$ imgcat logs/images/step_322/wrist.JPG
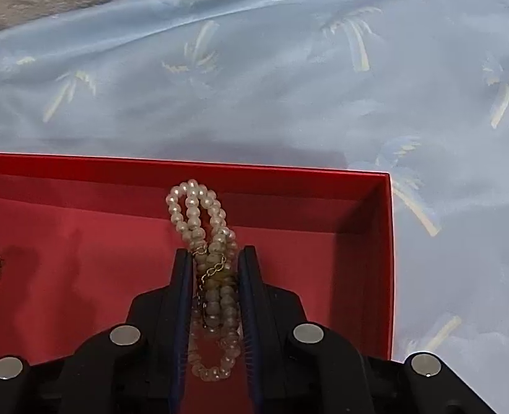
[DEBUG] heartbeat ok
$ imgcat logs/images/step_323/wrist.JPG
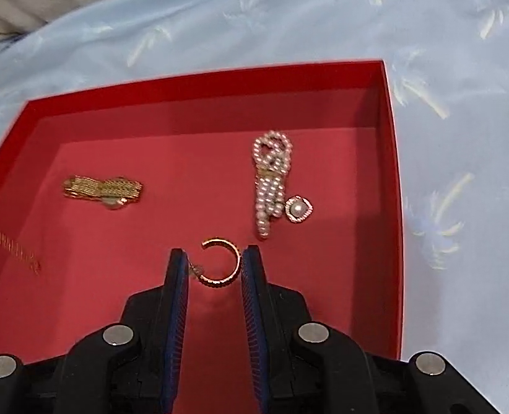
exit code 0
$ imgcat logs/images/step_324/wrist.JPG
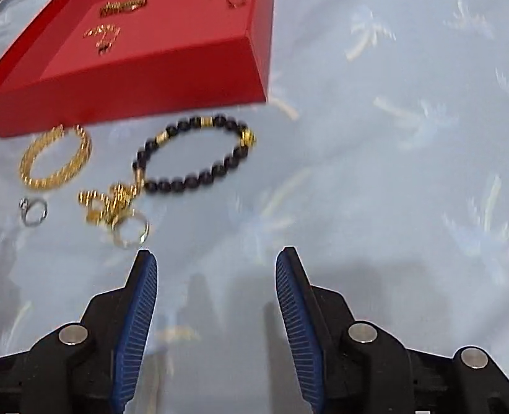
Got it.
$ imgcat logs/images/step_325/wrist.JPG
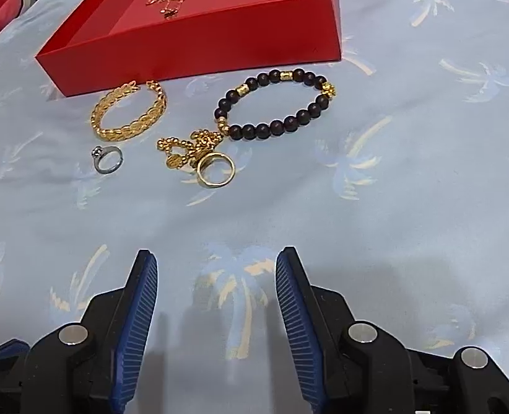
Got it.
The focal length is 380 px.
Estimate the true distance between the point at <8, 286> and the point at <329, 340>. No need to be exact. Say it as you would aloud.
twenty-one centimetres
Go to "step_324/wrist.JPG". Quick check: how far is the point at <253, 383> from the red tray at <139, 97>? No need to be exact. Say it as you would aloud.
eighteen centimetres
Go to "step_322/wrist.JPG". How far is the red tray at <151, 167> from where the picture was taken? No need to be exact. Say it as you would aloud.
sixteen centimetres
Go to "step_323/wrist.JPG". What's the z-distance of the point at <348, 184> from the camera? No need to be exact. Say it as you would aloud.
twenty centimetres
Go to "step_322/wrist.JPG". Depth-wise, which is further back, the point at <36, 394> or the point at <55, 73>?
the point at <55, 73>
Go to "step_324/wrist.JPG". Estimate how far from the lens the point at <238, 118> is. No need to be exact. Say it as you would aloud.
twenty-three centimetres
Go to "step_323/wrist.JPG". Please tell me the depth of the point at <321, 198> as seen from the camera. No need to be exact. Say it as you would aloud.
twenty centimetres
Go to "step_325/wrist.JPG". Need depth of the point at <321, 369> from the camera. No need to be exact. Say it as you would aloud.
eight centimetres
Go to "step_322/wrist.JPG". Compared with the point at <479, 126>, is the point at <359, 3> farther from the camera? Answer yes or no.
yes
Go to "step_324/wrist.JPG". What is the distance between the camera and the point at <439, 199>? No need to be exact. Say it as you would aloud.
seventeen centimetres
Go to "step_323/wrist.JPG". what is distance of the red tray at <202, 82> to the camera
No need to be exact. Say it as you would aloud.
twenty centimetres
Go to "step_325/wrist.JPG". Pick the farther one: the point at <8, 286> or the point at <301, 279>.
the point at <8, 286>
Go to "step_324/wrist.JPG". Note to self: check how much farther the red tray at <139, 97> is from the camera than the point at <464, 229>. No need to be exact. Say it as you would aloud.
eight centimetres
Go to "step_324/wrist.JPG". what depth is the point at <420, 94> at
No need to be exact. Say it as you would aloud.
twenty-one centimetres
